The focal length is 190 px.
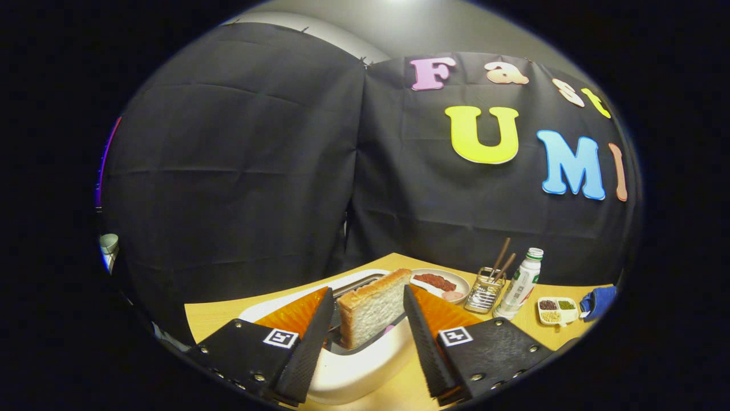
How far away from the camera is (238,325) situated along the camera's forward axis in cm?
6.1

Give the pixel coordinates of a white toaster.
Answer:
(353,374)

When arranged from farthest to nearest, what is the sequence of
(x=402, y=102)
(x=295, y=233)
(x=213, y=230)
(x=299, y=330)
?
1. (x=402, y=102)
2. (x=295, y=233)
3. (x=213, y=230)
4. (x=299, y=330)

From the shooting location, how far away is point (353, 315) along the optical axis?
12.6cm

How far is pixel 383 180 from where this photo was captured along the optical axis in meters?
0.879

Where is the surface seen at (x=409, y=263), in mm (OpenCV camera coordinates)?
(140, 211, 648)

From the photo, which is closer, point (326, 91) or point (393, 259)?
point (393, 259)

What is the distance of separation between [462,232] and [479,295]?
0.380 m

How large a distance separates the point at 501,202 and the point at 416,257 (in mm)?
442

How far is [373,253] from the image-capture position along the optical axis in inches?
35.88

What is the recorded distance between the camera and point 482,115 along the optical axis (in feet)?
1.978

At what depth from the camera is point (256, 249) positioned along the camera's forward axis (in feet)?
2.005

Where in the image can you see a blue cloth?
(599, 301)

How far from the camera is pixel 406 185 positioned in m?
0.803

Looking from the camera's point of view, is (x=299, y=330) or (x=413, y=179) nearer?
(x=299, y=330)

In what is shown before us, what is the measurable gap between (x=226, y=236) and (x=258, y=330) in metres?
0.646

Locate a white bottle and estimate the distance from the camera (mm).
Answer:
[520,286], 248 mm

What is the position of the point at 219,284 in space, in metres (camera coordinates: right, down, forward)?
(-0.573, 0.312, 0.482)

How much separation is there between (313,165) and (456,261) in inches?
29.89

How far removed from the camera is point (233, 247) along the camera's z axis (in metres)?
0.539

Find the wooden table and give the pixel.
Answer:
(222, 319)

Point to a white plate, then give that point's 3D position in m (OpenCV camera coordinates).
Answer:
(456, 280), at (0.247, 0.224, 0.467)
